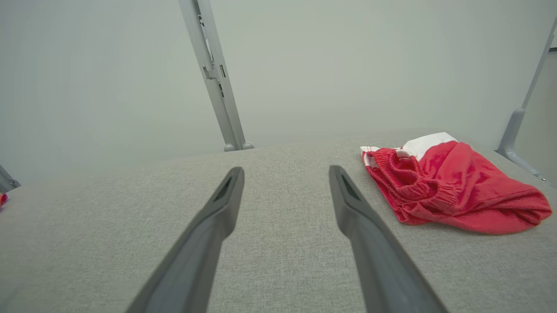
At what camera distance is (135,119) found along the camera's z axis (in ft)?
2.35

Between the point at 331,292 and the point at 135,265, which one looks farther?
the point at 135,265

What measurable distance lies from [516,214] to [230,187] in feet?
0.92

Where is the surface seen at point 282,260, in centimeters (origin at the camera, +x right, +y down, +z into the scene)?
(0.3, 10.4, 21.3)

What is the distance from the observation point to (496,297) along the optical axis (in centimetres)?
16.0

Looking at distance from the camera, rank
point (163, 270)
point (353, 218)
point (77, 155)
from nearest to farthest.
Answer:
point (163, 270) → point (353, 218) → point (77, 155)

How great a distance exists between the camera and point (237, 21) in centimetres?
56.1

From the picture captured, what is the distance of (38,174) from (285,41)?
43.83 inches

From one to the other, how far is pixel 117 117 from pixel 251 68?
0.49 meters

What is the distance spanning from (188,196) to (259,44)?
0.46m

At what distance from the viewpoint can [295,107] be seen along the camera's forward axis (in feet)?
2.21

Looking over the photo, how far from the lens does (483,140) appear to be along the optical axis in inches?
28.09

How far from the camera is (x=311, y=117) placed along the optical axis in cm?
68.9

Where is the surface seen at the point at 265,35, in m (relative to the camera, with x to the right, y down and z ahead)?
(-0.038, -0.323, 0.574)

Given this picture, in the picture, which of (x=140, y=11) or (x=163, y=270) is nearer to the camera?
(x=163, y=270)

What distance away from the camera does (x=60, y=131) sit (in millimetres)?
742

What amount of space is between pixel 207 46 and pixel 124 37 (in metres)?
0.24

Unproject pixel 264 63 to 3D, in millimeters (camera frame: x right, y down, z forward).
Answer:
(-43, -262, 611)

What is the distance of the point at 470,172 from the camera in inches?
8.83

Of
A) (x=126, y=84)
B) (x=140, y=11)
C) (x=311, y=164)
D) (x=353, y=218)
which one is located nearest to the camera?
(x=353, y=218)

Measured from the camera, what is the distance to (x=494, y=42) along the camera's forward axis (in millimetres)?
562

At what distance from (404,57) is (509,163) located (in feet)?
1.34
